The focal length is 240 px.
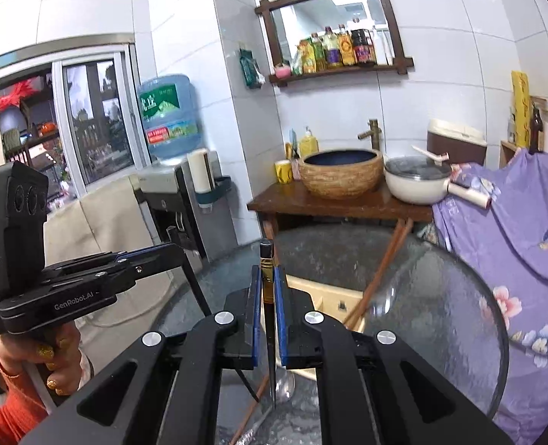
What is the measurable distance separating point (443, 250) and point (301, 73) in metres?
1.009

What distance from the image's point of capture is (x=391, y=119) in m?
0.997

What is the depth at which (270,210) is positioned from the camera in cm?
102.7

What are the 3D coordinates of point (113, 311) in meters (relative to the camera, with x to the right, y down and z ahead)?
(-0.819, 0.474, 0.945)

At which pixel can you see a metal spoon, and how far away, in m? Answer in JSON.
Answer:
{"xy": [285, 385], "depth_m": 0.295}

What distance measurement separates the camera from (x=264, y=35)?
3.429 feet

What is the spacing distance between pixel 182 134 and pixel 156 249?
36.63 inches

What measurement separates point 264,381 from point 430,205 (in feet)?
2.572

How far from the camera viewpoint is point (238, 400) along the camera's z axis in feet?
0.972

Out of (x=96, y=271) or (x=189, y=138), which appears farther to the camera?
(x=189, y=138)

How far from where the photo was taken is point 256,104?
1.069 m

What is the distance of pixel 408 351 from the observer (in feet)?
0.182

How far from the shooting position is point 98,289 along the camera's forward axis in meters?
0.095

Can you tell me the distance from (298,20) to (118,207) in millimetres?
1372

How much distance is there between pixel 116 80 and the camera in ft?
2.780

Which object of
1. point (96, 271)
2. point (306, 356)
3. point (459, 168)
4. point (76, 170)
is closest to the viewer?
point (306, 356)

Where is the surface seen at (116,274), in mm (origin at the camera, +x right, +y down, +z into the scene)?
(-90, 31, 111)

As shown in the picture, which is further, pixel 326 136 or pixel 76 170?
pixel 326 136
